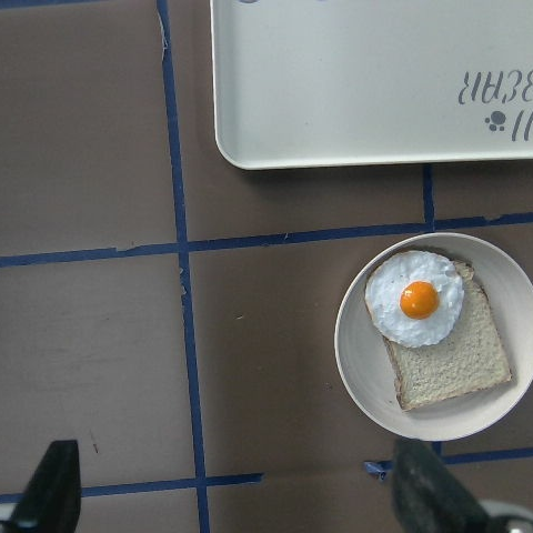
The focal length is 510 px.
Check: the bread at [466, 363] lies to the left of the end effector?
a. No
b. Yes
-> a
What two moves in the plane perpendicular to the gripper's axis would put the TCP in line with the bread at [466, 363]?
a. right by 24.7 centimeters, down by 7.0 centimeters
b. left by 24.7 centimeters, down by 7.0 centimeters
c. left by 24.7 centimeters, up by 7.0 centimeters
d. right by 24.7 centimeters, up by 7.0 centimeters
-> a
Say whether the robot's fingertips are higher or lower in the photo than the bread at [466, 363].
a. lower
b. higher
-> a
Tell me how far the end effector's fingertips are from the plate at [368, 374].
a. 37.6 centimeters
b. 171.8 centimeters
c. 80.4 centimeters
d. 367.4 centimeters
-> a
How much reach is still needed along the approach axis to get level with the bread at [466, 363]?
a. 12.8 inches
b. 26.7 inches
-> a
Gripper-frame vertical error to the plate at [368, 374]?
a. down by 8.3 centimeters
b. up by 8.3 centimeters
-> a
